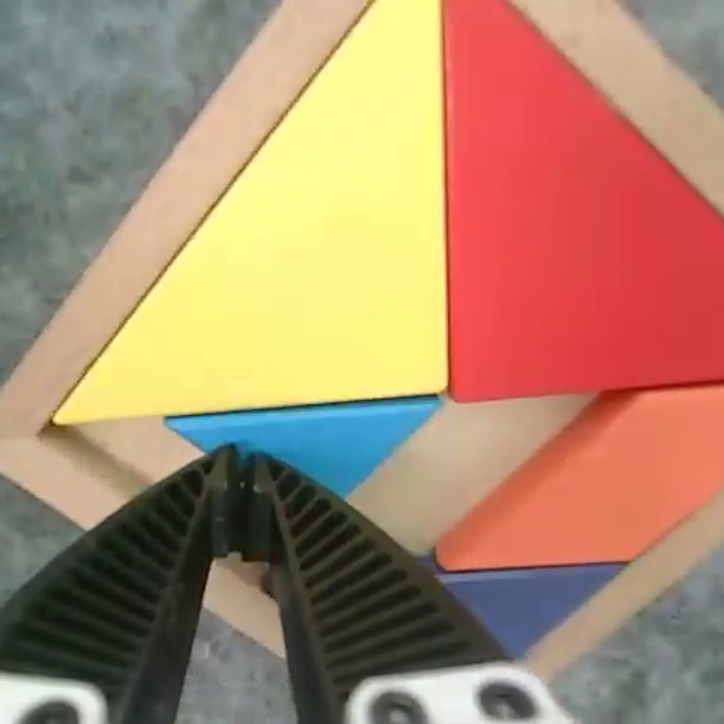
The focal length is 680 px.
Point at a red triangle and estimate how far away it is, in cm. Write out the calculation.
Position in the image: (576, 227)
Endpoints: (446, 200), (703, 198)
Span in the image = sqrt((703 - 446)^2 + (200 - 198)^2) = 257 px
Physical span ≈ 4.1 cm
Depth = focal length * physical span / span in the image = 680 * 4.1 / 257 = 10.8 cm
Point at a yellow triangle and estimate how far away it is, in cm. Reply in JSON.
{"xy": [305, 257], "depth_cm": 11.4}
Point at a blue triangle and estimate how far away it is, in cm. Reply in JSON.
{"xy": [305, 427], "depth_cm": 12.7}
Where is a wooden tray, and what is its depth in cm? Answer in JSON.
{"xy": [172, 227], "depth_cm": 11.2}
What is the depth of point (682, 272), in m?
0.115
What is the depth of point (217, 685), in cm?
15.6
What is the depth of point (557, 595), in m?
0.139
